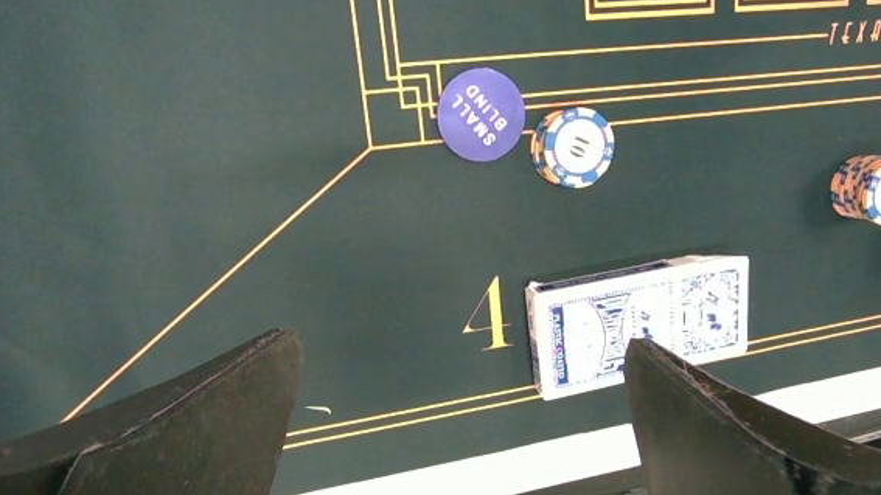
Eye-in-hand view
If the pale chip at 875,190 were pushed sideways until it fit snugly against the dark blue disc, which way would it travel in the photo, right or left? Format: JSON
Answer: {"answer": "left"}
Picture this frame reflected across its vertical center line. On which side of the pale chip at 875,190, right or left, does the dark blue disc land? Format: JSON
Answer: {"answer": "right"}
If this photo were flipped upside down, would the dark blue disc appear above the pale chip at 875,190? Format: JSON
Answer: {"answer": "no"}
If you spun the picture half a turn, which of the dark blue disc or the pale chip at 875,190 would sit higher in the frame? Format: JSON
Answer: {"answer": "the pale chip"}
